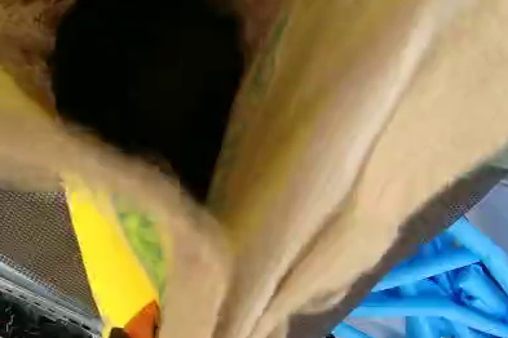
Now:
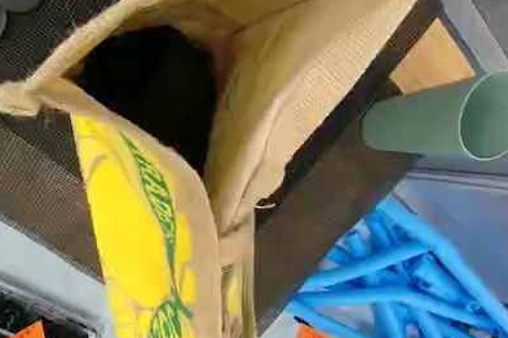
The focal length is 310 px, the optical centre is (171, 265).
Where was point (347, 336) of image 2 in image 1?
out of view
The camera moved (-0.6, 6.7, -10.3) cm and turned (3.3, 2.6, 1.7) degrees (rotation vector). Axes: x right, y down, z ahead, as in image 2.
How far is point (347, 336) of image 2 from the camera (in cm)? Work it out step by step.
Match in image 1: out of view, so can't triangulate
Estimated depth ≈ 118.8 cm
